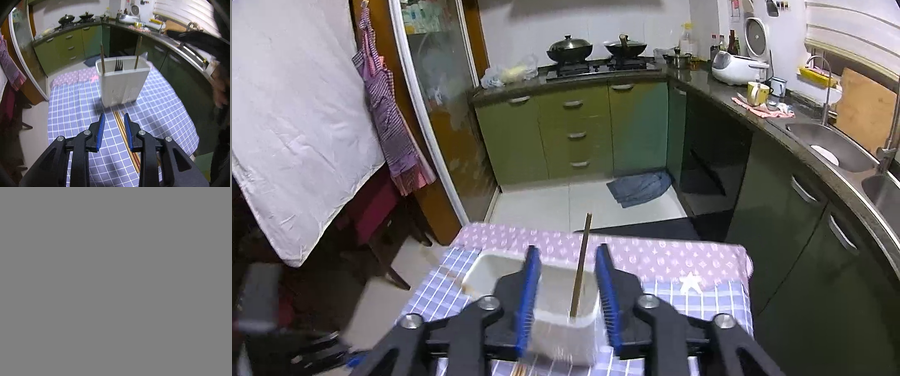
line length the checked tablecloth at (74, 103) to the white utensil holder at (123, 86): 0.206 meters
the white utensil holder at (123, 86) distance from viewpoint: 0.244 meters
camera proximity the black fork at (119, 65) vs the checked tablecloth at (74, 103): the black fork
camera depth of the spot at pixel (57, 40): 1.030 meters
distance camera to the spot at pixel (134, 133): 0.078 meters
